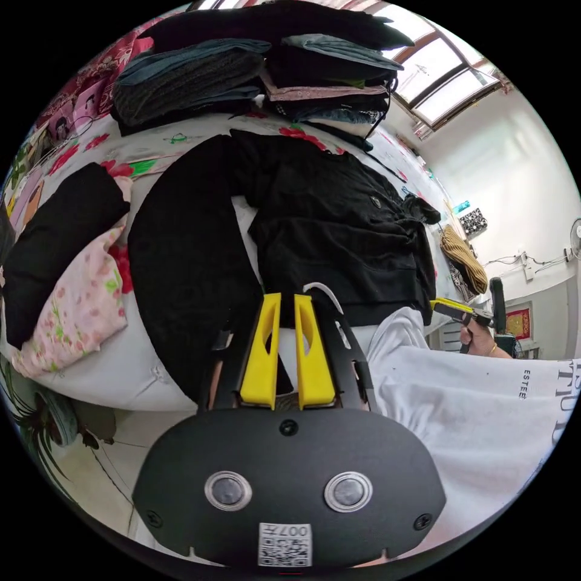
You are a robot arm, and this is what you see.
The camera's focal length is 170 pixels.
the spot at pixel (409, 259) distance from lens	13.0 in
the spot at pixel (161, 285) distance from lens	5.9 in
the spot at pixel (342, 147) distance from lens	16.4 in
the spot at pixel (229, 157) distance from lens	8.5 in
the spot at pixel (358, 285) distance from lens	9.8 in
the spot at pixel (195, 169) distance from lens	7.6 in
